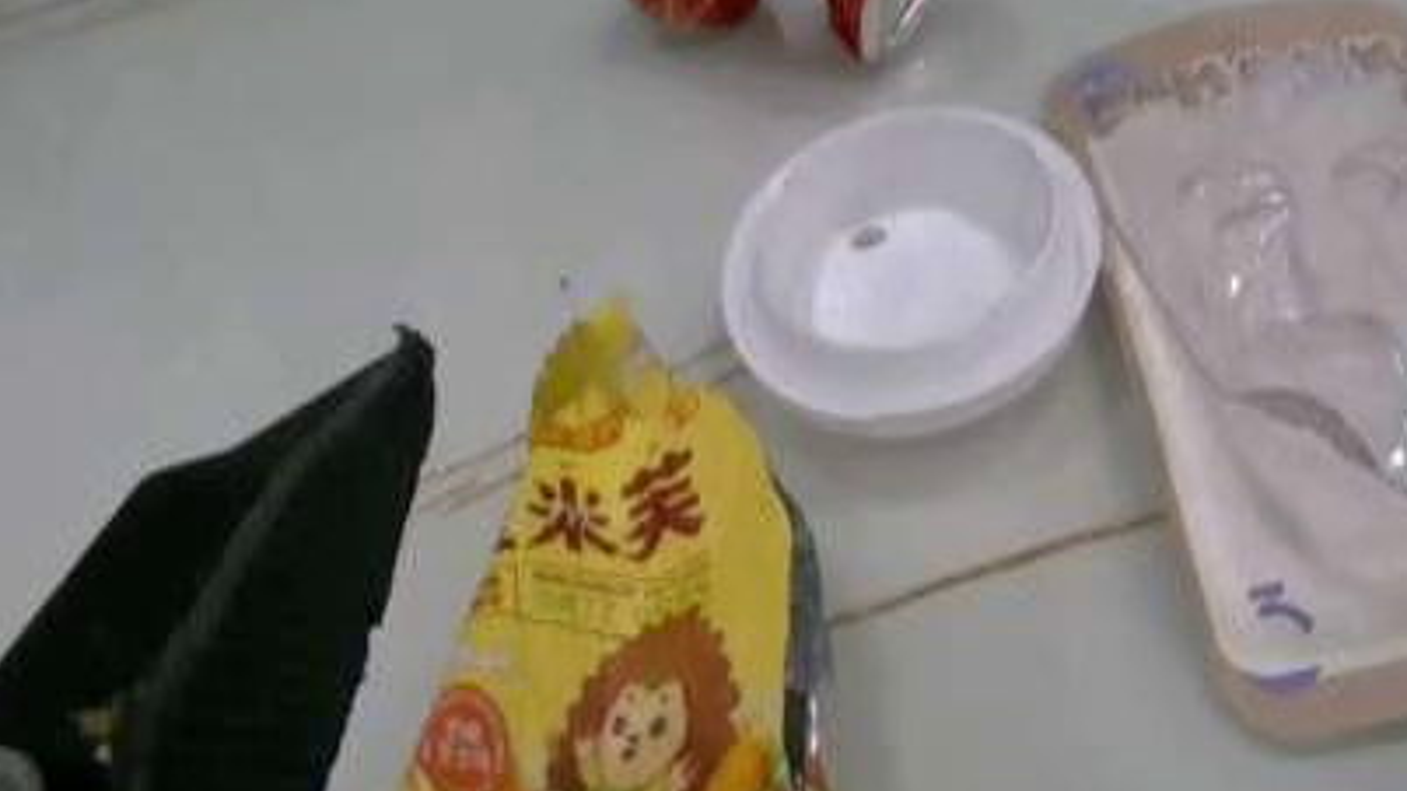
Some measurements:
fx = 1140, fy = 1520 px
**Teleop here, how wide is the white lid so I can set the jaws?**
9.2 centimeters

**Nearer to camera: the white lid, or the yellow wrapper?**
The yellow wrapper

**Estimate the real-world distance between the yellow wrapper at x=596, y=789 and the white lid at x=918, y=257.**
14.8 centimeters

